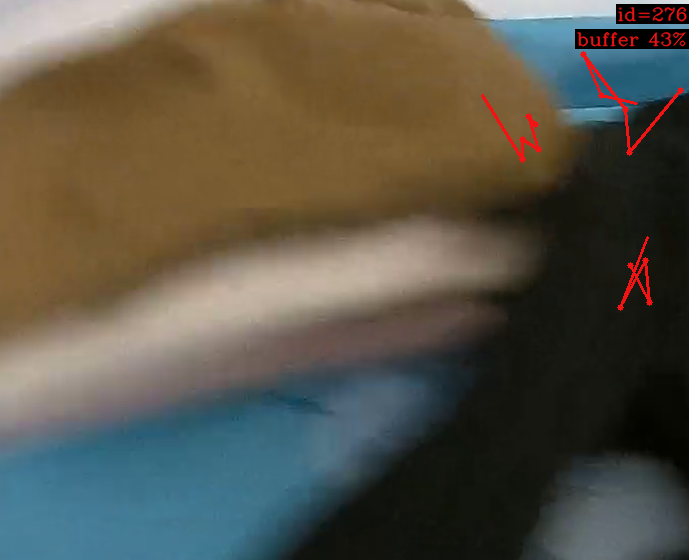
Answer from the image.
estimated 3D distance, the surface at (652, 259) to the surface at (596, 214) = 1.1 inches
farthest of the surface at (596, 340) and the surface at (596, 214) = the surface at (596, 214)
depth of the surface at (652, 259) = 8.1 inches
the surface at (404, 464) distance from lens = 6.9 inches
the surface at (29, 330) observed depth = 7.4 inches
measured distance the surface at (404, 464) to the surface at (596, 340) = 2.9 inches
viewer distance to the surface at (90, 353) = 7.9 inches
